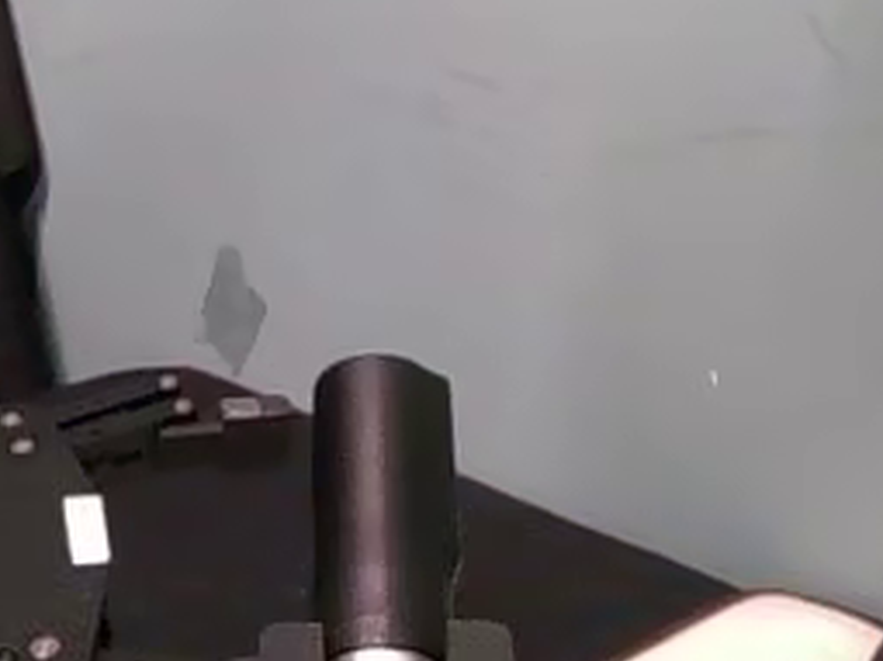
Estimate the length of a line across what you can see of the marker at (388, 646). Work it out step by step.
Physical span ~ 1.4 cm
Edges: (324, 647), (446, 646)
Span in the image = sqrt((446 - 324)**2 + (647 - 646)**2) = 122 px
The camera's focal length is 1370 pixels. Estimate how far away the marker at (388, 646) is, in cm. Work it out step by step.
Depth = focal length * physical span / span in the image = 1370 * 1.4 / 122 = 15.7 cm
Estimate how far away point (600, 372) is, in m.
0.546
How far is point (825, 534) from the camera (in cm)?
47.2
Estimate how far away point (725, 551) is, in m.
0.511
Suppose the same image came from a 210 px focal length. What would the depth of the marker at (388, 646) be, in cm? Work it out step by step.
Depth = focal length * physical span / span in the image = 210 * 1.4 / 122 = 2.4 cm
